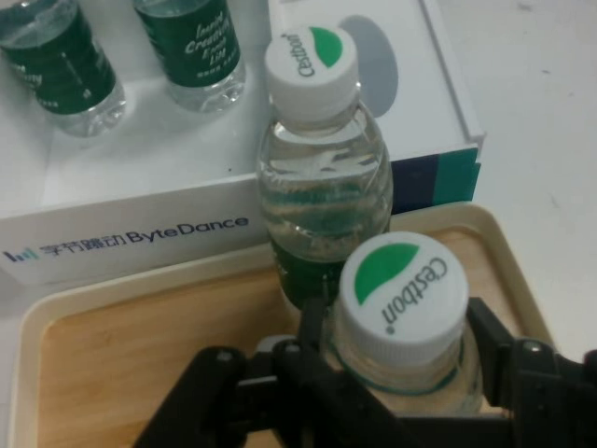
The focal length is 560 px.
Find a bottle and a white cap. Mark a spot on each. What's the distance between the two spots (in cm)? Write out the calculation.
Bottle: pixel (48, 44), depth ≈ 36.7 cm
White cap: pixel (312, 69), depth ≈ 18.9 cm
Offset in the image plane ≈ 17.7 cm
Depth offset = 36.7 - 18.9 = 17.8 cm
Distance = √(offset in the image plane² + depth offset²) = √(17.7² + 17.8²) = 25.1 cm
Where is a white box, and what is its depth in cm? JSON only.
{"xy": [171, 173], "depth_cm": 41.7}
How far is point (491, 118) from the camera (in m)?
0.41
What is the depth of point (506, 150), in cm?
39.0
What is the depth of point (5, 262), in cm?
35.7
